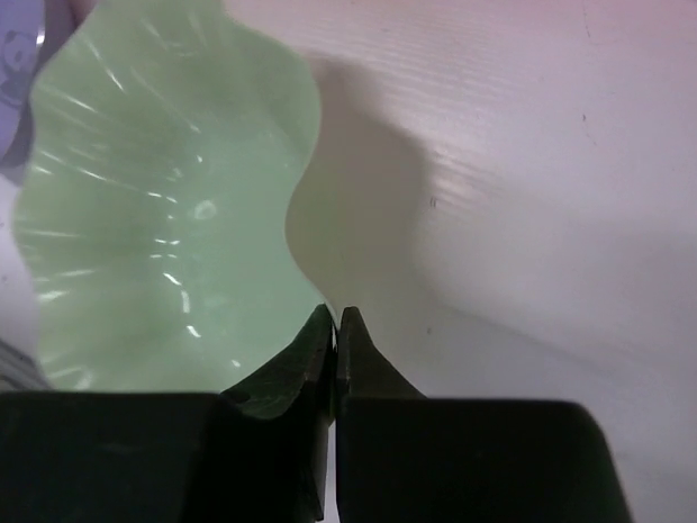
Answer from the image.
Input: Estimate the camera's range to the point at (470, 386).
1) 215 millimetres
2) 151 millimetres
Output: 1)
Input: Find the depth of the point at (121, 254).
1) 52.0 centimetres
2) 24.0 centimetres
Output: 2)
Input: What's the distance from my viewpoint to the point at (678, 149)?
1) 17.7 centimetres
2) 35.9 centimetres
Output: 1)
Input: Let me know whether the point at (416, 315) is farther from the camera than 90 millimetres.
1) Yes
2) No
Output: 1)
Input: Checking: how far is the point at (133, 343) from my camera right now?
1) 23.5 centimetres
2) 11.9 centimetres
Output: 1)
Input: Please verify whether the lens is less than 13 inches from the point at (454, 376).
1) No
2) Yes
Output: 2)
